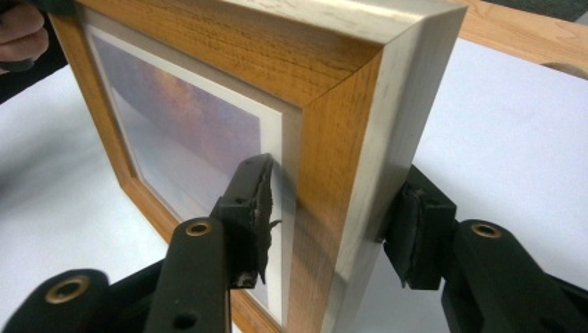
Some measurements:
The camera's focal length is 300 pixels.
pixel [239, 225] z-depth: 7.2 cm
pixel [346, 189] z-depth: 7.3 cm
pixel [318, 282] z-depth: 9.6 cm
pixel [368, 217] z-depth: 7.4 cm
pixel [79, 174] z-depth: 34.3 cm
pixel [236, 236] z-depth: 7.3 cm
